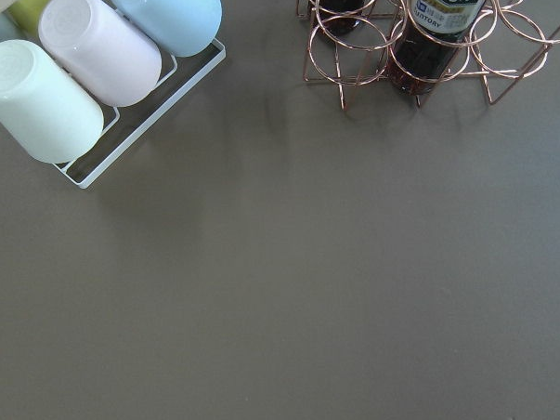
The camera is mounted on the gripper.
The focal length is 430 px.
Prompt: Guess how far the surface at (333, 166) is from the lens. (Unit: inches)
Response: approximately 18.5 inches

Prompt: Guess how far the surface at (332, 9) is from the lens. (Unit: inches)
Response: approximately 18.8 inches

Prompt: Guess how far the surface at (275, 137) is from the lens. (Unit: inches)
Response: approximately 18.8 inches

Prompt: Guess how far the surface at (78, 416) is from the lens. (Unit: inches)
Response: approximately 15.5 inches

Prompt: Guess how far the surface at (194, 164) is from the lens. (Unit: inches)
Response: approximately 18.3 inches

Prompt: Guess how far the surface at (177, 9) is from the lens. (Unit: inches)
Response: approximately 14.6 inches

